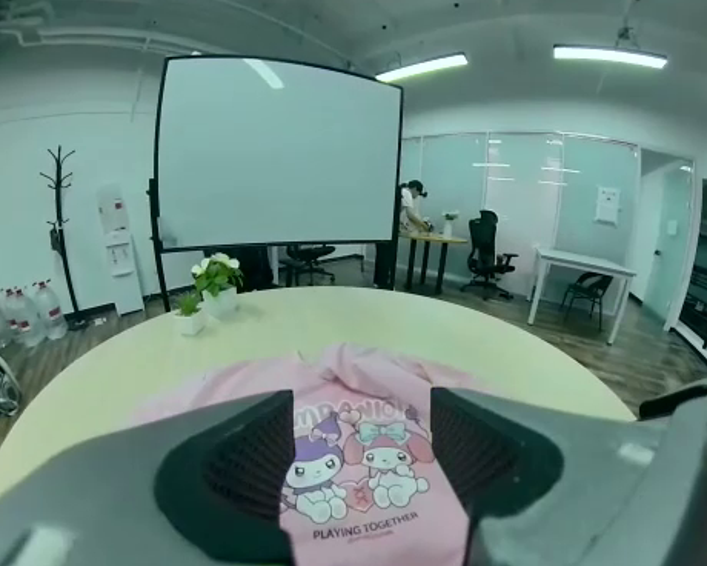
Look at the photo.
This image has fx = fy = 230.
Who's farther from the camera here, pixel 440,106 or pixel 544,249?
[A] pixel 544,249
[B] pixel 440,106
[B] pixel 440,106
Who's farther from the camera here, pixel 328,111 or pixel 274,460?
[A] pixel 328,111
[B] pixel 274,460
[A] pixel 328,111
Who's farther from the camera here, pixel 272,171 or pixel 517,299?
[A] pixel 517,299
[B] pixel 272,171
[A] pixel 517,299
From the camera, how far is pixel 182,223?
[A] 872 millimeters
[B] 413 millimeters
[A] 872 millimeters
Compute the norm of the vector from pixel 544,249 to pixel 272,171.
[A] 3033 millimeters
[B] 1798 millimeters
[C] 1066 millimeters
[A] 3033 millimeters
